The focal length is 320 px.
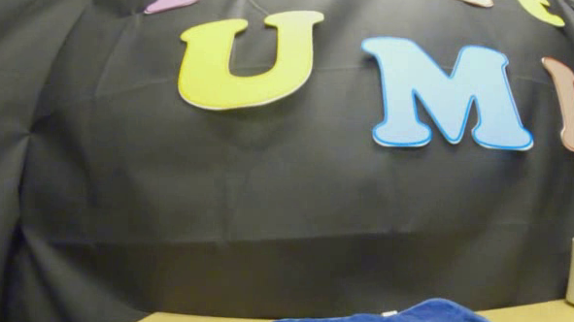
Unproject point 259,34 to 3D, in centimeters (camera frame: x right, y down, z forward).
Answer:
(-7.4, -37.3, 73.7)

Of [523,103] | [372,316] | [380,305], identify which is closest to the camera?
[372,316]

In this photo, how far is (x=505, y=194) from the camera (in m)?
0.561

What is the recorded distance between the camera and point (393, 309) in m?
0.539

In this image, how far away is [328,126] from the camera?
25.51 inches

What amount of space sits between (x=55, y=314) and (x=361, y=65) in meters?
1.048

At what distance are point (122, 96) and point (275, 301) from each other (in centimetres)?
66.3

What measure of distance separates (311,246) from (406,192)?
0.754ft

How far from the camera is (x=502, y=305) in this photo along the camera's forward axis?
1.637ft

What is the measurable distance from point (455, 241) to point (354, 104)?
39.4cm

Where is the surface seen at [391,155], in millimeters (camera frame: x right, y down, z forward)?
(212, -19, 617)

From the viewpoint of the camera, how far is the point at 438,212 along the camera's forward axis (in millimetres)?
574

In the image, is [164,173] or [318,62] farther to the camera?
[318,62]

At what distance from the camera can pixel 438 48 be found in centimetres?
68.0

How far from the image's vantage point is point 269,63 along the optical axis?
0.702 metres

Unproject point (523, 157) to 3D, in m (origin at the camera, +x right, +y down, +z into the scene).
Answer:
(0.533, -0.050, 0.570)

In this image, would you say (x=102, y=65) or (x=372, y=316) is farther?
(x=102, y=65)

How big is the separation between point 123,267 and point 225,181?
32.9cm

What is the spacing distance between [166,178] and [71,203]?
0.280 metres

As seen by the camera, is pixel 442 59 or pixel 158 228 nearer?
pixel 158 228

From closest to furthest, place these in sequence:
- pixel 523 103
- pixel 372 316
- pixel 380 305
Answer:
1. pixel 372 316
2. pixel 380 305
3. pixel 523 103

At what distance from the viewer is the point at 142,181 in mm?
639

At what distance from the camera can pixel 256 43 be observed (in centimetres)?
72.8
